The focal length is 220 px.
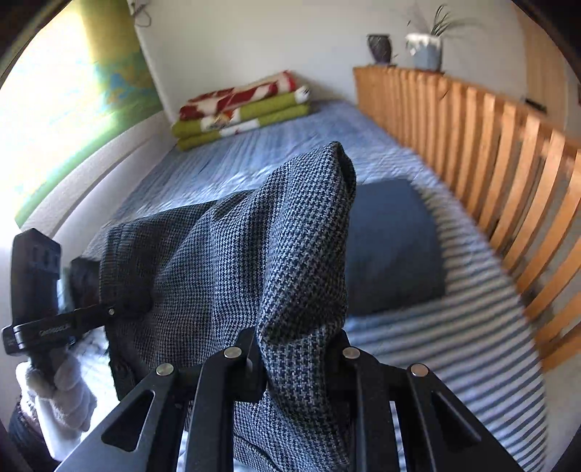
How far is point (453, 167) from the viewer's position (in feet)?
1.383

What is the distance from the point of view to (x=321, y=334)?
79 millimetres

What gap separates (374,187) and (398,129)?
478 mm

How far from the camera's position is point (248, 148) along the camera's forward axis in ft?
3.107

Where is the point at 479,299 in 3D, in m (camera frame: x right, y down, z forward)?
(0.302, 0.078, 0.257)

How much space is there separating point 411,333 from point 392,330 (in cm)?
2.9

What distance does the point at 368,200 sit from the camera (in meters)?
0.398

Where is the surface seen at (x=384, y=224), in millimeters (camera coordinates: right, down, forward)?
(156, -44, 347)

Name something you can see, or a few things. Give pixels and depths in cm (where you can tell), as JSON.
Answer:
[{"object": "pants", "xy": [217, 261]}, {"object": "wooden slatted rail", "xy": [490, 163]}, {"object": "dark blue folded cloth", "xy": [392, 247], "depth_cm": 31.8}]

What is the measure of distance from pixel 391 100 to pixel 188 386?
93.9 cm

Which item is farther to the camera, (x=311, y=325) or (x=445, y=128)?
(x=445, y=128)

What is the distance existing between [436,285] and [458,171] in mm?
339

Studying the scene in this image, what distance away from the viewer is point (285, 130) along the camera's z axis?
1.005m

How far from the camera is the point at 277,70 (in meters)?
1.275

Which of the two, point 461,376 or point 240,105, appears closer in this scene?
point 461,376

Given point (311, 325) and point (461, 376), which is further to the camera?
point (461, 376)

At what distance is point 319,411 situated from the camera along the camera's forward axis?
0.061 metres

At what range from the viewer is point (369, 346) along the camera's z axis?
27.4 centimetres
